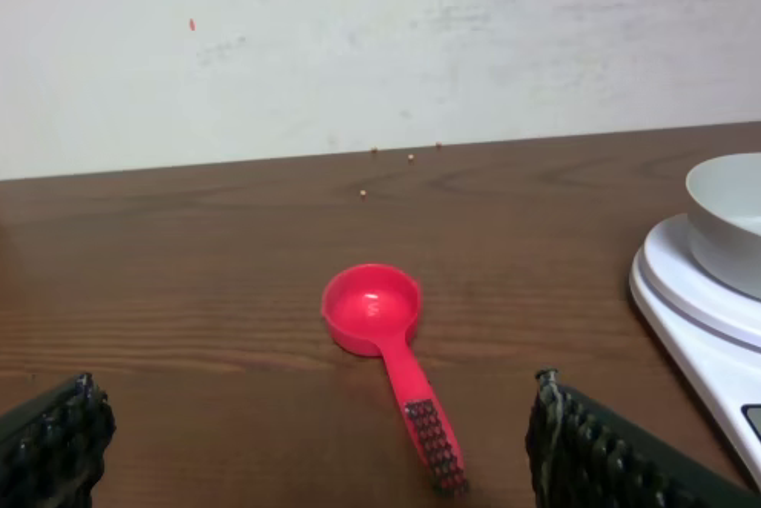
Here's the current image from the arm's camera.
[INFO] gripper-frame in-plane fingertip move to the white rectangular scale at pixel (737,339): Right by 0.224 m, down by 0.096 m.
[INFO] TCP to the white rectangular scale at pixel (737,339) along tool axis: 0.144 m.
